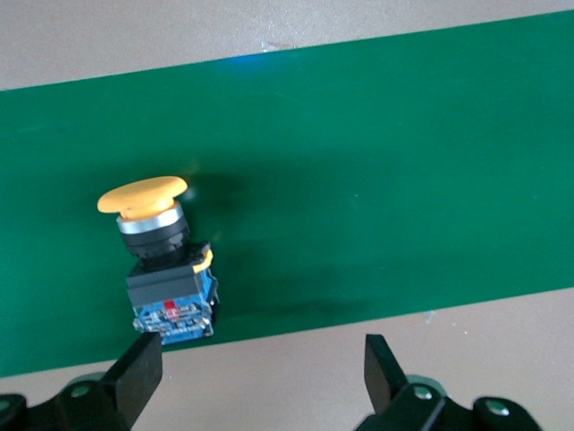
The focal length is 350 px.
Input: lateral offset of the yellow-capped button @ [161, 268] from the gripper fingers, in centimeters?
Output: My estimate is 4.3 cm to the left.
